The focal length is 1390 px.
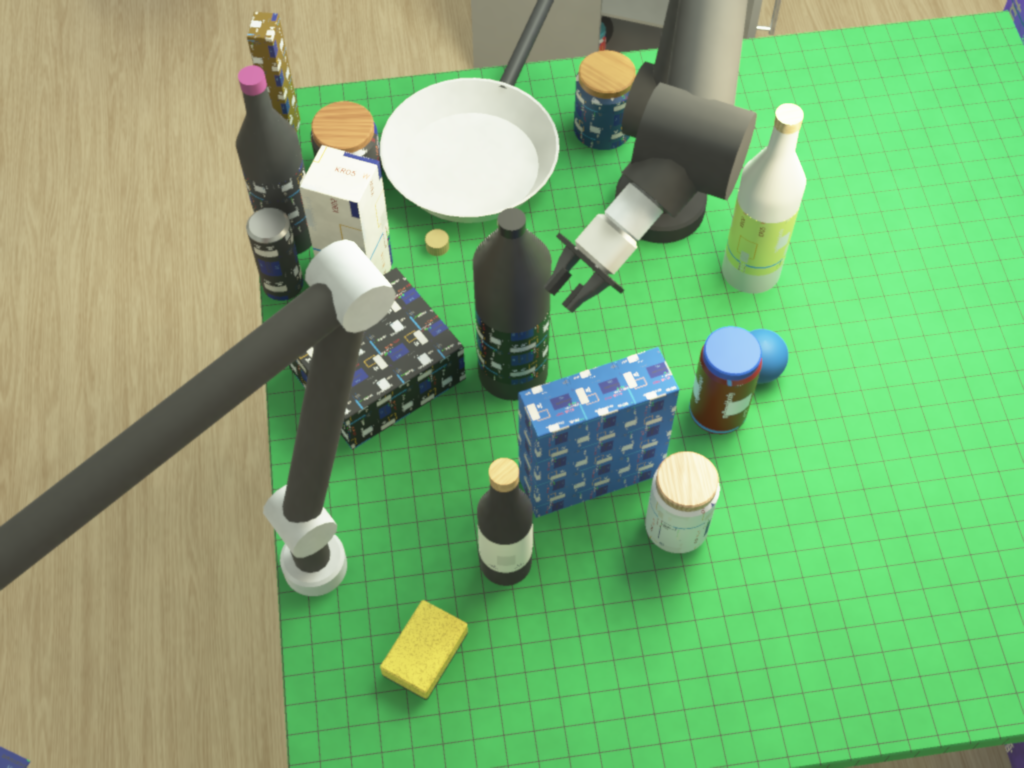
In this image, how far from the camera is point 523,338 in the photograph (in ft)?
5.229

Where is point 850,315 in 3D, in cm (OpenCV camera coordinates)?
(43.3, -8.8, 177.6)

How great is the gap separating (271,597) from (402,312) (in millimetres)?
1033

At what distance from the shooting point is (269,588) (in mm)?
2559

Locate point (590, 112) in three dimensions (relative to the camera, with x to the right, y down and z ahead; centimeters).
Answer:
(10.5, -36.2, 185.1)

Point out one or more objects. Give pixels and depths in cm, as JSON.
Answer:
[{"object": "bottle", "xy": [512, 307], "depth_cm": 153.5}, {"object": "can", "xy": [275, 253], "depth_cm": 169.9}]

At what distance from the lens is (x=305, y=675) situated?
153.8cm

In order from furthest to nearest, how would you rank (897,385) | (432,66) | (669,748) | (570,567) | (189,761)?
1. (432,66)
2. (189,761)
3. (897,385)
4. (570,567)
5. (669,748)

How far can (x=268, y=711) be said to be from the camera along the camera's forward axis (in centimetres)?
244.2

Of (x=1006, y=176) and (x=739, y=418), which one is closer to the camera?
(x=739, y=418)

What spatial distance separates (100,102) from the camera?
3160 mm

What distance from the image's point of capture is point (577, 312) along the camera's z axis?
5.840 feet

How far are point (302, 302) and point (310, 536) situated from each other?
0.352 m

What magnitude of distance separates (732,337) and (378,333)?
1.384 ft

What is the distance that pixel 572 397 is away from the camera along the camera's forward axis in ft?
4.864

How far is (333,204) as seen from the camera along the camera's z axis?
5.346 ft

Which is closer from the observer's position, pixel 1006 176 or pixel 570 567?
pixel 570 567

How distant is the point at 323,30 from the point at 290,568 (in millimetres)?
2007
